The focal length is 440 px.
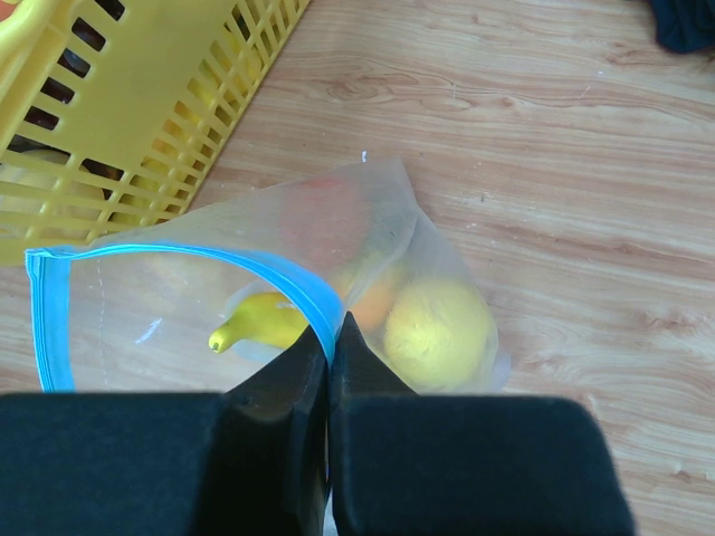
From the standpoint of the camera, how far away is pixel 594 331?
36.0 cm

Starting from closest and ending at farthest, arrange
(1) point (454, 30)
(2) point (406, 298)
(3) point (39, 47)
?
(3) point (39, 47), (2) point (406, 298), (1) point (454, 30)

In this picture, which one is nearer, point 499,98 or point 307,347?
point 307,347

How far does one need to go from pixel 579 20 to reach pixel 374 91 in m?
0.19

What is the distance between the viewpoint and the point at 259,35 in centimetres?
34.8

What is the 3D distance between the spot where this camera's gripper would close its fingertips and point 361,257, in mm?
192

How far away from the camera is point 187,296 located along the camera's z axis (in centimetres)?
39.9

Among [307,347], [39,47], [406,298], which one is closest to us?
[307,347]

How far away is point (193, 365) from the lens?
1.289 feet

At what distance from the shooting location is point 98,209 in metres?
0.29

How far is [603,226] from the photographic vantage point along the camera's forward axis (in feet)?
1.20

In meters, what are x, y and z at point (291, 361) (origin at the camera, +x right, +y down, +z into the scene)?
(-0.014, 0.021, 0.098)

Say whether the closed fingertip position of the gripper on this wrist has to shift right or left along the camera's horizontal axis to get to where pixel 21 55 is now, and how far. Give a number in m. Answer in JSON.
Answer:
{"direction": "left", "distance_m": 0.125}

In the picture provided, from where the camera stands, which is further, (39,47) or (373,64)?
(373,64)

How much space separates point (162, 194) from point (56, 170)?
0.12 m

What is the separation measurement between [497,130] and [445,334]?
0.19 meters

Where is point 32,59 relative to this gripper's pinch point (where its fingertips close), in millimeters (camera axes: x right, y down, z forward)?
(-124, -104, 26)

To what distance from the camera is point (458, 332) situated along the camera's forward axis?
329 millimetres

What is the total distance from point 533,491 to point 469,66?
0.42 metres

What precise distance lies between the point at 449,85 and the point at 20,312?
460mm

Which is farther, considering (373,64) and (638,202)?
(373,64)

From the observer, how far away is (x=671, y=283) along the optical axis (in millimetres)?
357

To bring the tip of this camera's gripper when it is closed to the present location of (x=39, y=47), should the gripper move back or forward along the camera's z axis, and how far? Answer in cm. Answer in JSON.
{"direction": "forward", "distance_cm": 2.6}

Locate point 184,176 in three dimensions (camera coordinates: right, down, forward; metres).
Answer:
(-0.144, -0.076, 0.368)

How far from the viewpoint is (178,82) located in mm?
284

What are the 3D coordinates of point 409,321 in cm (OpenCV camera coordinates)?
(4.1, 4.1, 32.5)

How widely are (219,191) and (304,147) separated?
0.09m
